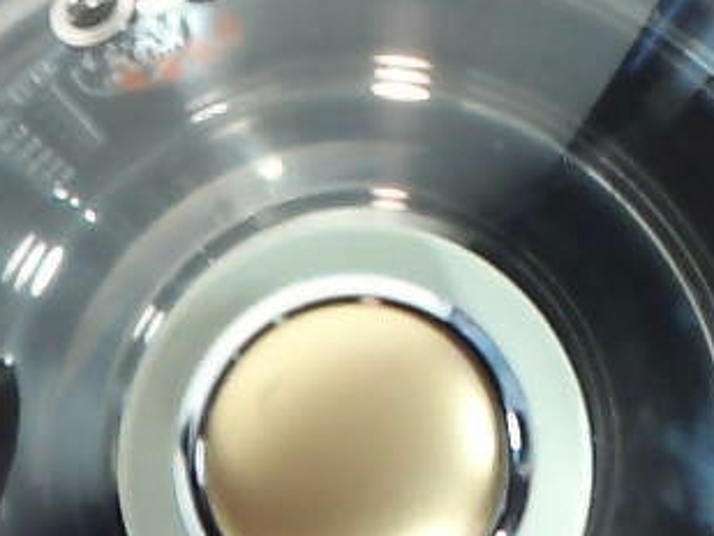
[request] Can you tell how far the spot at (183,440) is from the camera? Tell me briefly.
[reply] Somewhere near 15.7 cm.
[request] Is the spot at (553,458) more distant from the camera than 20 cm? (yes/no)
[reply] No.
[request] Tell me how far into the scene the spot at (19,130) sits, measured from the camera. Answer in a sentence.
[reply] Its depth is about 22.1 cm.
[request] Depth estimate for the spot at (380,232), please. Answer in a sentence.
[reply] It's about 17.3 cm away.
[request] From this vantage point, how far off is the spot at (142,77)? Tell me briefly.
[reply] Around 22.6 cm.
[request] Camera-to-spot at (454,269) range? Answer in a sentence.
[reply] The depth is 16.8 cm.
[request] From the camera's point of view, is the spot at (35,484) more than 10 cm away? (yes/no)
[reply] Yes.
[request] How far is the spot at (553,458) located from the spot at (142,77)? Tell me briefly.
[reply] 12.2 cm or so.
